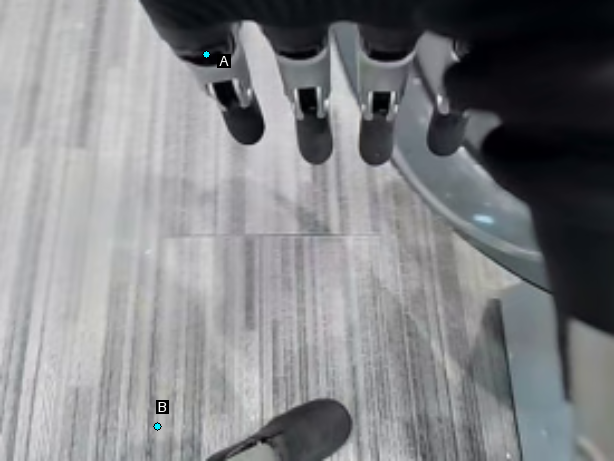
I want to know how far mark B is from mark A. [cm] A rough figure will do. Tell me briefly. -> Taking depth into account, mark B and mark A are 55 centimetres apart.
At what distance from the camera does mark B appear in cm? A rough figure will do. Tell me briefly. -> In this image, the depth of mark B is roughly 57 centimetres.
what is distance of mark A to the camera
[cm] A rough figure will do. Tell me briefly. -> Looking through the camera, mark A is about 12 centimetres away.
